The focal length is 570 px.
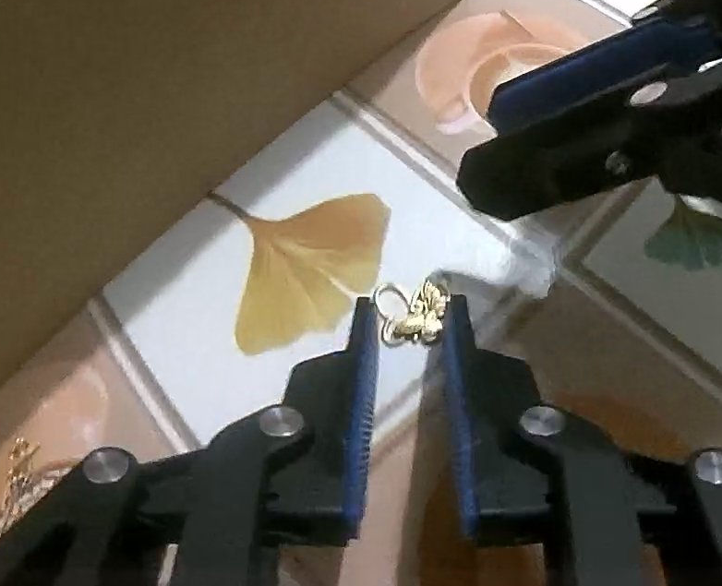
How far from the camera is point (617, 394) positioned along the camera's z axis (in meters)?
0.119

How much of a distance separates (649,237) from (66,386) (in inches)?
6.21

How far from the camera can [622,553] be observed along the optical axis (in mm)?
58

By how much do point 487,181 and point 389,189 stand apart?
0.041 m

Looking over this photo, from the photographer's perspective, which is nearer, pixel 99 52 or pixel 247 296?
pixel 99 52

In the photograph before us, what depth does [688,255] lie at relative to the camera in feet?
0.429

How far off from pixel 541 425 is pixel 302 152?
0.107 m

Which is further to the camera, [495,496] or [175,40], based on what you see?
[175,40]

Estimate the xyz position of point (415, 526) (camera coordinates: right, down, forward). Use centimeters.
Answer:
(1.0, 5.0, 11.4)

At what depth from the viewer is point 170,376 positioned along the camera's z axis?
0.133 m

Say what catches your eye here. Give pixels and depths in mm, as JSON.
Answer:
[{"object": "small gold charm", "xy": [419, 311], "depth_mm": 134}, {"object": "patterned tablecloth", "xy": [306, 161], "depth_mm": 156}]

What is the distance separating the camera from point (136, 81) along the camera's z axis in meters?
0.109

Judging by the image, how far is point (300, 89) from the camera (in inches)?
6.01

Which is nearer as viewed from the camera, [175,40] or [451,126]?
[175,40]

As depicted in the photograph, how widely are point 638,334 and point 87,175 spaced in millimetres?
133

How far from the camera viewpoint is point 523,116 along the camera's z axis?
0.423 feet

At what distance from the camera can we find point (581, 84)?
0.118 m

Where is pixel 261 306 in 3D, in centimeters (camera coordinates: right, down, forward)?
(-2.4, 0.4, 13.9)
